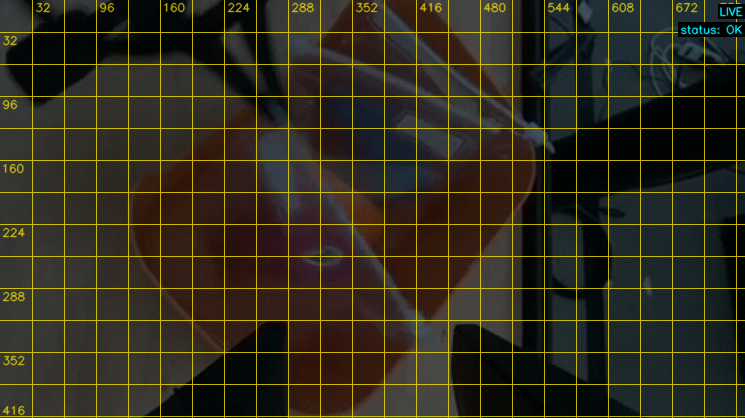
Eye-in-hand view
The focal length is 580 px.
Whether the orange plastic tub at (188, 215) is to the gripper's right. No
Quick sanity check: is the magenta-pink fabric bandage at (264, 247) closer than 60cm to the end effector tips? Yes
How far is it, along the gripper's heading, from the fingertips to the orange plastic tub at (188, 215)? I'd say 30.9cm.
